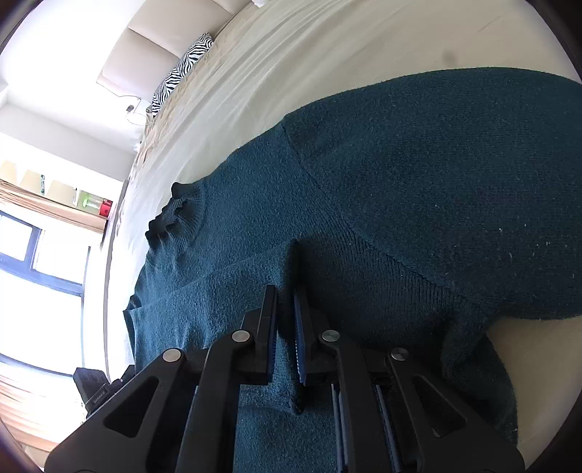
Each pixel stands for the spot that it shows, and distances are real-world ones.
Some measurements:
**Question:** Work out how far point (170,150) is from point (285,355). Answer in a sentence.
**Answer:** I get 510mm.

**Question:** What's the range from the camera to point (418,264)? Tell me briefly.
**Answer:** 85mm from the camera.

**Question:** Next, the distance between point (418,264) and point (185,123). Tell me briefly.
**Answer:** Around 540mm, point to point.

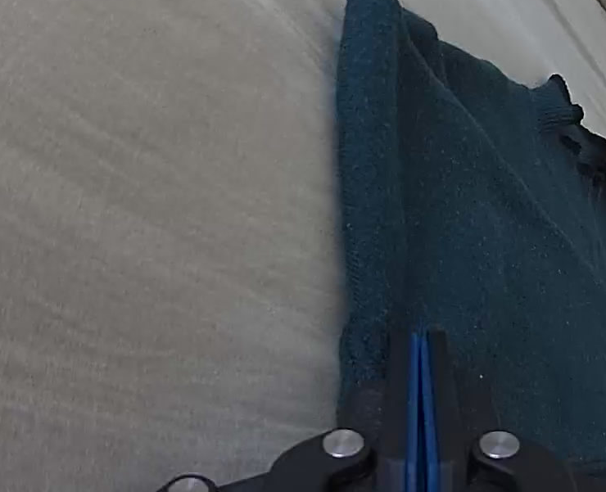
**Question:** Work out how far point (136,213) is from point (350,42). Answer in a sentence.
**Answer:** I get 94mm.

**Question:** What's the range from the camera to point (233,177)? Tell me briefly.
**Answer:** 111mm from the camera.

**Question:** Next, the distance between point (113,56) and point (233,177). Tell me briefly.
**Answer:** Around 38mm, point to point.

